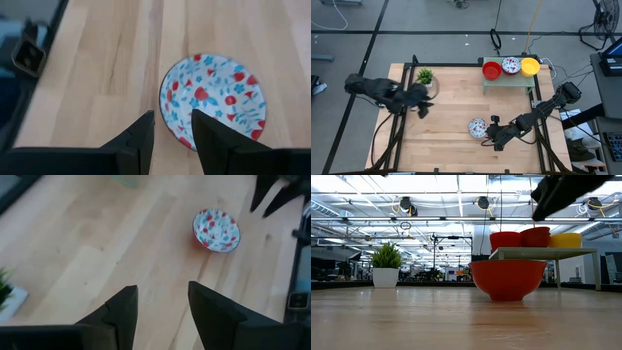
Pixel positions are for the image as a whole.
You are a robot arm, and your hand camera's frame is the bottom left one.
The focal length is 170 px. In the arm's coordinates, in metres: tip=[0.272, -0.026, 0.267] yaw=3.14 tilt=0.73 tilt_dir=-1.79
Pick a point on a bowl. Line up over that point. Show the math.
Bowl: pixel (217, 230)
Where the gripper would land: (127, 311)
Offset right in the image ≈ 0.223 m
Offset up in the image ≈ 0.199 m
Image right, in the arm's axes = (cos(yaw), sin(yaw)) = (cos(3.14), sin(3.14)) = (-1.000, 0.002)
Image up, in the arm's axes = (-sin(yaw), cos(yaw)) = (-0.002, -1.000)
Move = offset right * image right + offset up * image up = 0.223 * (-1.000, 0.002) + 0.199 * (-0.002, -1.000) = (-0.223, -0.199) m
Target = tip + move = (0.272, -0.026) + (-0.223, -0.199) = (0.049, -0.225) m
Distance to move = sqrt((-0.223)^2 + (-0.199)^2) = 0.299 m
Lined up before moving (within 0.02 m)? 0.299 >= 0.02, so no
